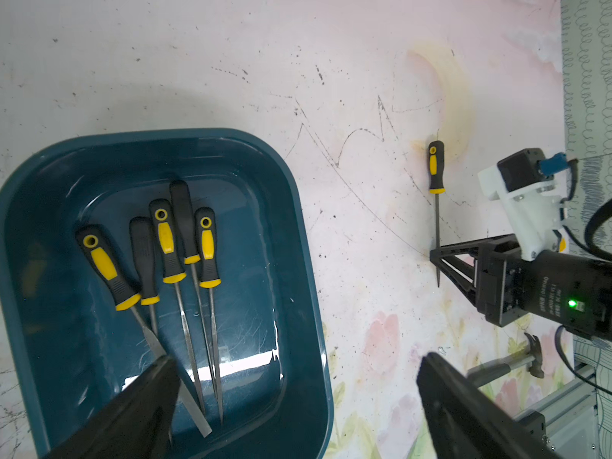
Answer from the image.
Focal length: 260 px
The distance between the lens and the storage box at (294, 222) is 19.1 centimeters.
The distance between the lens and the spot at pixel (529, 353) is 43.0 centimeters.
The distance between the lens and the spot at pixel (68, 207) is 17.2 centimeters.
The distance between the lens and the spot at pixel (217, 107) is 22.6 centimeters.
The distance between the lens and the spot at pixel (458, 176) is 36.6 centimeters.
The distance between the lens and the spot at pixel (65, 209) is 17.1 centimeters.
